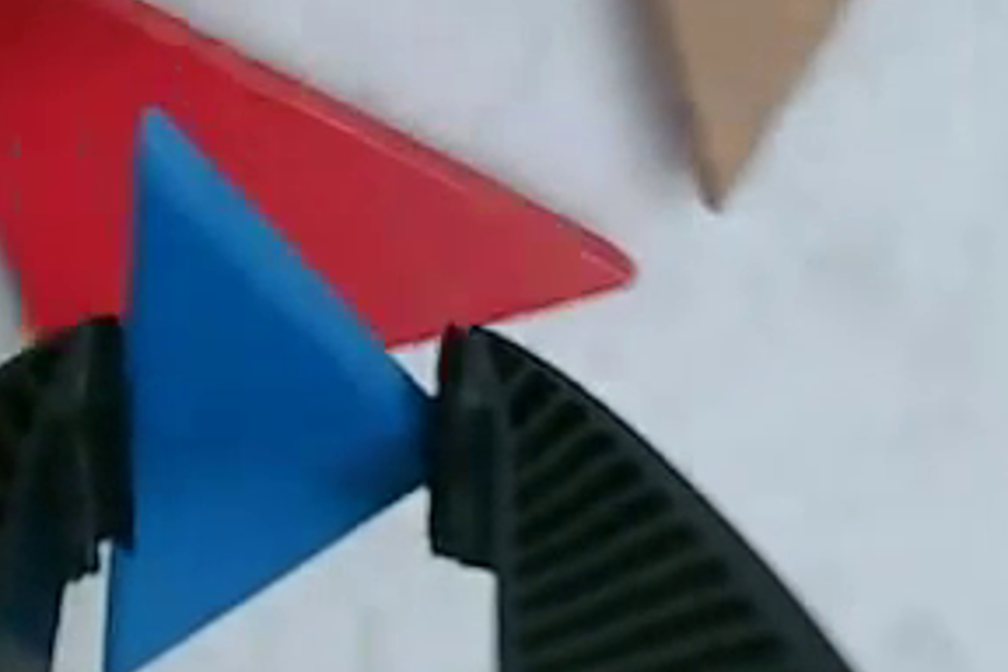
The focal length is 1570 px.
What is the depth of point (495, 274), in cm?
17.1
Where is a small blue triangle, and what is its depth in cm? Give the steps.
Pixel: (215, 435)
Edge pixels: (126, 398), (426, 417)
Apparent span = sqrt((426 - 126)**2 + (417 - 398)**2) = 301 px
Physical span ~ 2.4 cm
Distance = focal length * physical span / apparent span = 1570 * 2.4 / 301 = 12.5 cm
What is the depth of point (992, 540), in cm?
18.8
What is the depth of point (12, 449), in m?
0.11
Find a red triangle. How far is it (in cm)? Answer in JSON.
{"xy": [40, 106], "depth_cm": 16.8}
